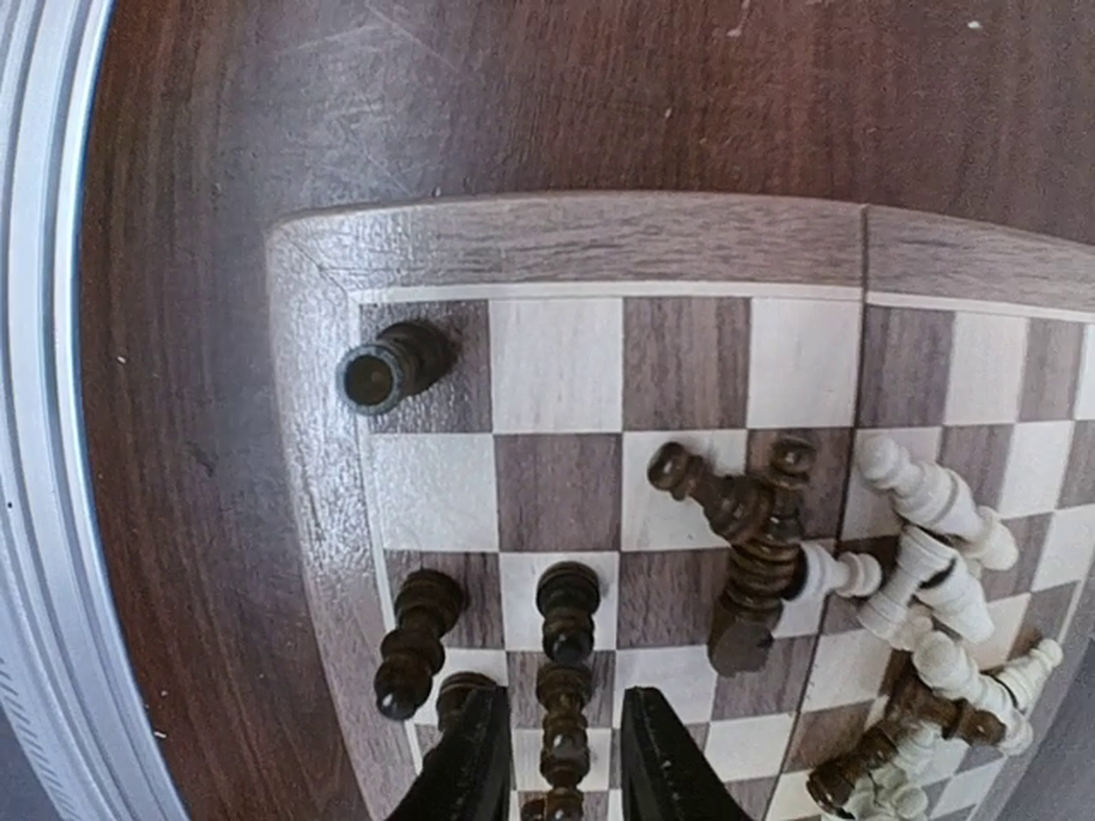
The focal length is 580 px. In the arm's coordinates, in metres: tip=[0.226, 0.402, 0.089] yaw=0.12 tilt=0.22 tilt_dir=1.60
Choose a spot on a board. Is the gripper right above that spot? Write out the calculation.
Board: pixel (565, 238)
Spot straight below the gripper: (561, 614)
Offset right in the picture ~ 0.003 m
Offset up in the picture ~ 0.083 m
Picture right, in the arm's axes = (cos(yaw), sin(yaw)) = (cos(0.12), sin(0.12)) = (0.993, 0.120)
Picture up, in the arm's axes = (-sin(yaw), cos(yaw)) = (-0.120, 0.993)
Move = offset right * picture right + offset up * picture up = 0.003 * (0.993, 0.120) + 0.083 * (-0.120, 0.993) = (-0.007, 0.083) m
Target = tip + move = (0.226, 0.402) + (-0.007, 0.083) = (0.219, 0.485) m
Length of the move = sqrt((-0.007)**2 + 0.083**2) = 0.083 m
Lined up (within 0.02 m)? 0.083 >= 0.02, so no
